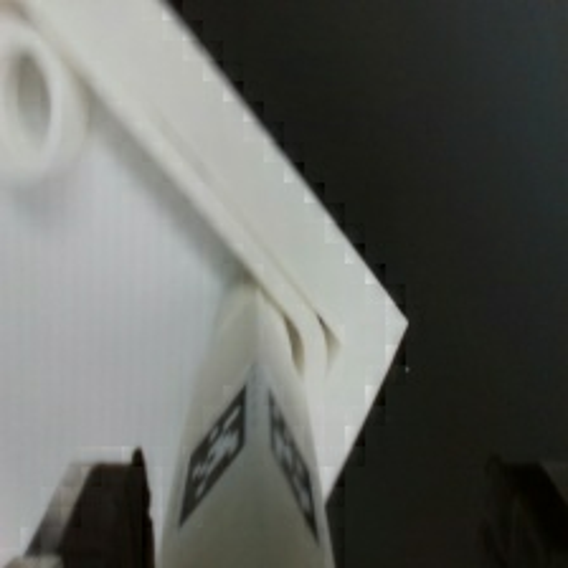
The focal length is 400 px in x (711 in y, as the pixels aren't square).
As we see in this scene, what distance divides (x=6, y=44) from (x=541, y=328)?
9.68 inches

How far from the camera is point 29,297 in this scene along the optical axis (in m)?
0.176

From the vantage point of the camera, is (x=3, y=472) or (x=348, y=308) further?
(x=3, y=472)

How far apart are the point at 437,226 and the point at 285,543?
140 millimetres

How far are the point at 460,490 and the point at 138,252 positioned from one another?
17.6 cm

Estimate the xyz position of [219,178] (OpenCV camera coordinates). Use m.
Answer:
(-0.026, -0.022, 0.152)

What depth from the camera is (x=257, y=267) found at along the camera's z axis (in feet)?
0.519

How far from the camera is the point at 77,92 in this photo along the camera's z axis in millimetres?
150

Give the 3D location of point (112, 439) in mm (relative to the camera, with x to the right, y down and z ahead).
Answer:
(-82, 42, 189)

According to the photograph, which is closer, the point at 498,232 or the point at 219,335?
the point at 219,335

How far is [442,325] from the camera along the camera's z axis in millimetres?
199

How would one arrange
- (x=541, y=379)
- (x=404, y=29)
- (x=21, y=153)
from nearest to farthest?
1. (x=21, y=153)
2. (x=404, y=29)
3. (x=541, y=379)

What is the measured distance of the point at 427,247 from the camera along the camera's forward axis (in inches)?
7.60

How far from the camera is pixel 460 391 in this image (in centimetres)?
20.6

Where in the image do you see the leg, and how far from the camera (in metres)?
[254, 432], 0.088 metres

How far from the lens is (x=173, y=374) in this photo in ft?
0.614

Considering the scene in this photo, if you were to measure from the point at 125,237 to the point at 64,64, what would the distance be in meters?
0.047

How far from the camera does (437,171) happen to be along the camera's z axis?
0.617ft
